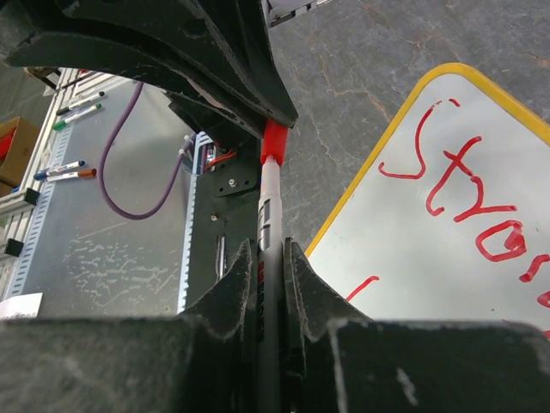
* **depth at the spot at pixel (224, 226):** 19.2 inches.
* **the spot at pixel (382, 117) distance from lens:** 18.0 inches.
* **the spot at pixel (116, 187) depth:** 25.1 inches.
* **depth at the spot at pixel (380, 83):** 19.0 inches.
